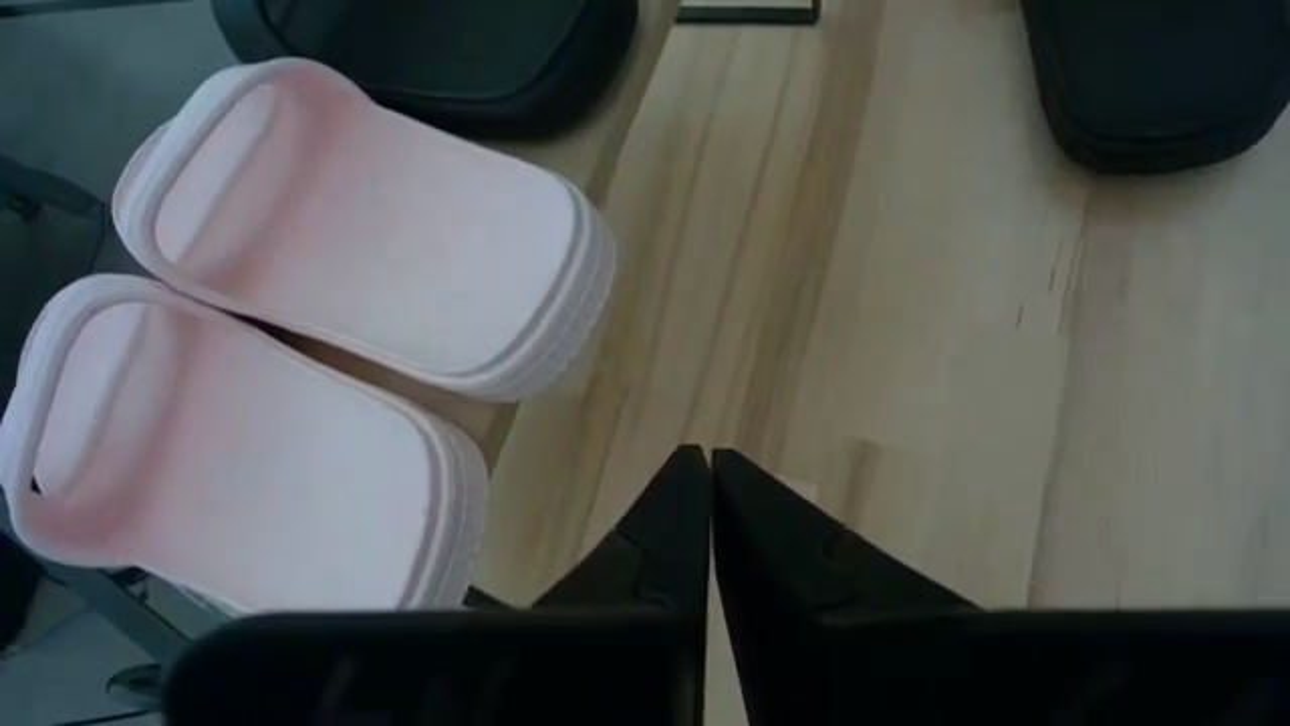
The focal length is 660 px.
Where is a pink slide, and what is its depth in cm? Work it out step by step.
Pixel: (325, 218)
Edge pixels: (317, 338), (417, 124)
Size in the image = √((417 - 317)² + (338 - 124)²) = 236 px
Actual size ≈ 8.4 cm
Depth = focal length × actual size / size in the image = 660 × 8.4 / 236 = 23.5 cm
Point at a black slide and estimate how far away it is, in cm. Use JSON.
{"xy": [1162, 71], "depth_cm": 28.4}
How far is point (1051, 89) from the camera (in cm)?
30.2
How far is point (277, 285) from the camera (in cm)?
23.9
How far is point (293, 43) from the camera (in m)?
0.27
